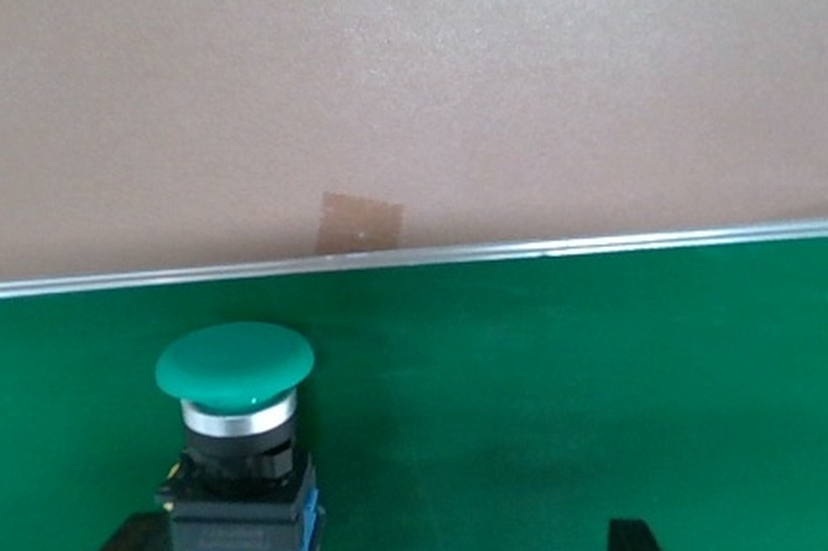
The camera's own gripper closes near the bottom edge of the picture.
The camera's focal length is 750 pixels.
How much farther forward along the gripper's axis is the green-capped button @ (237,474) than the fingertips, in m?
0.022 m.
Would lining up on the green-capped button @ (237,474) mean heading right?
No.
